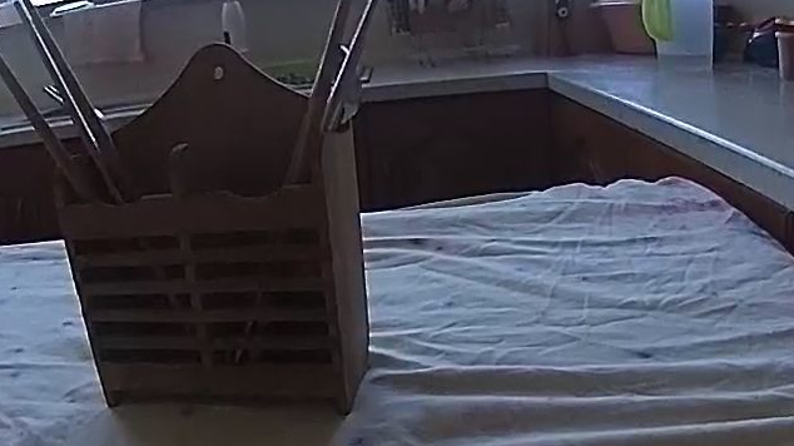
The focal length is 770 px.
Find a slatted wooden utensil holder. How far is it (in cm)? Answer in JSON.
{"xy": [219, 287], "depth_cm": 37.7}
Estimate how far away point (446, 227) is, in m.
0.658
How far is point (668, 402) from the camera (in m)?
0.336
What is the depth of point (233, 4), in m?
1.818
